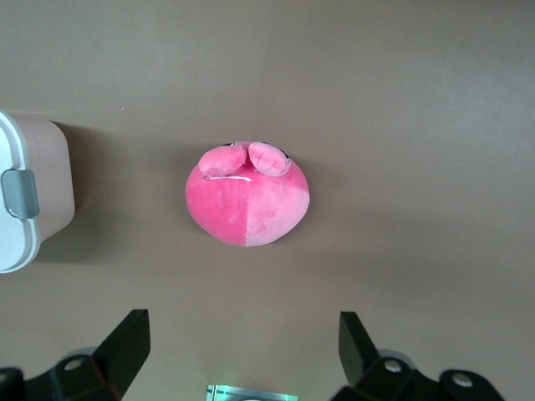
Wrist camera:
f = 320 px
<question>Fingertips: closer than 0.76 m to the lid located at (19,204)?</question>
<answer>yes</answer>
<question>Quick sanity check: is the toy located at (247,196) closer than 0.1 m to the end effector tips?</question>
<answer>no</answer>
